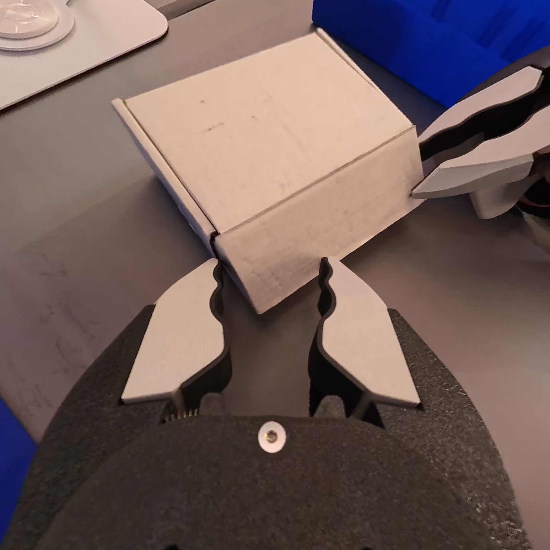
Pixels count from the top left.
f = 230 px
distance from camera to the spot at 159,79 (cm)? 22.2 cm
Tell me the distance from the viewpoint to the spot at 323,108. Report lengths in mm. 146 mm
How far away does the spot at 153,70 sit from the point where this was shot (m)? 0.224 m
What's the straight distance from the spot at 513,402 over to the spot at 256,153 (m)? 0.231 m
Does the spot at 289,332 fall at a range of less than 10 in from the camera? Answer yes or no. yes
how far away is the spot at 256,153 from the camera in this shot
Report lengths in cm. 13.1 cm
